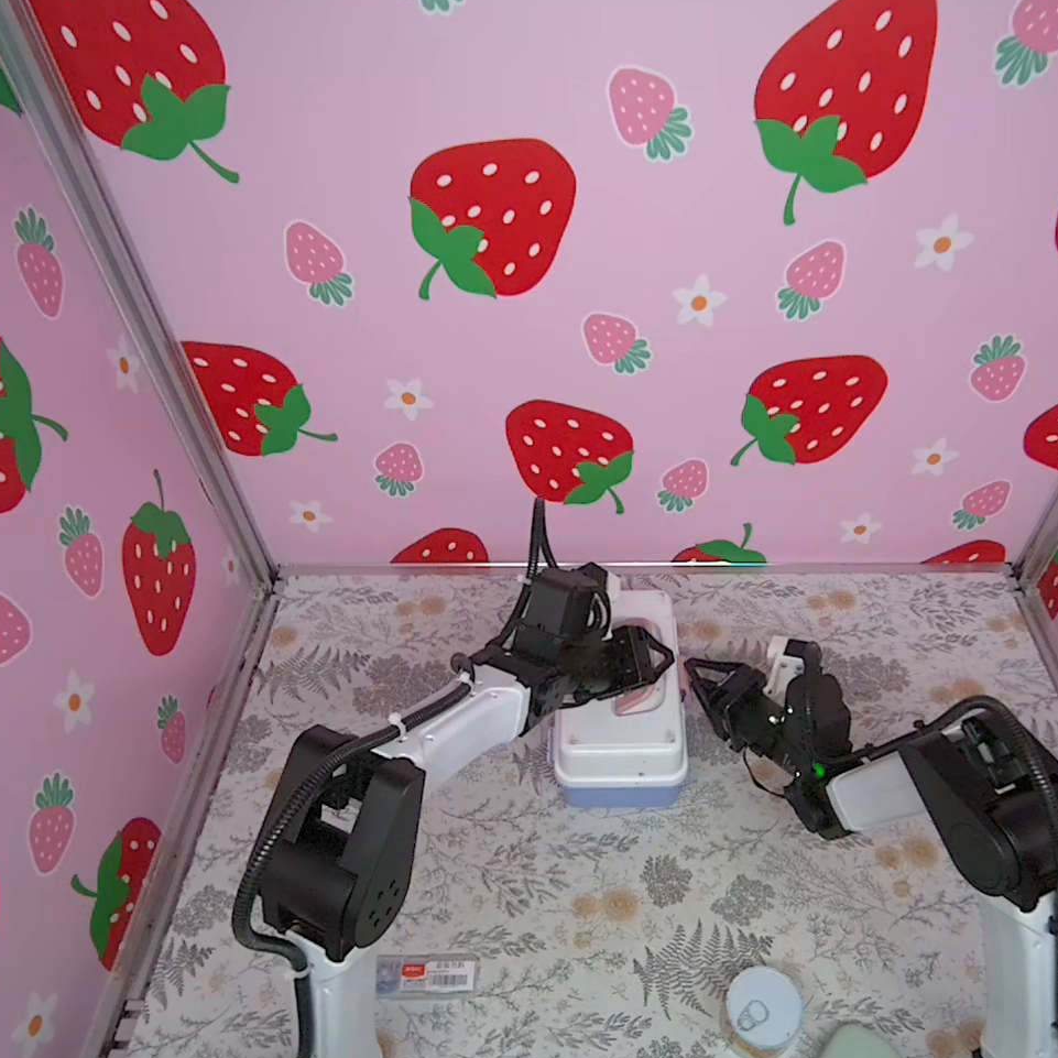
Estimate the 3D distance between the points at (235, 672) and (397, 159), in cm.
72.5
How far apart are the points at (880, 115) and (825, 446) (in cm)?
39.9
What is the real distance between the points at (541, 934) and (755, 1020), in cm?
24.8
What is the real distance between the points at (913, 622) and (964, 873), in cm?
64.4
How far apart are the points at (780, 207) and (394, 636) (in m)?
0.736
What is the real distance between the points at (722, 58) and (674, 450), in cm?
46.0
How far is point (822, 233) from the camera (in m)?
0.896
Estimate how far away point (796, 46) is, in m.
0.764
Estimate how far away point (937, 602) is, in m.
1.210
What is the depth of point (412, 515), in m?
1.192
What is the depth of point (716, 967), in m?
0.865
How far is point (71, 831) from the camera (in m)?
0.829
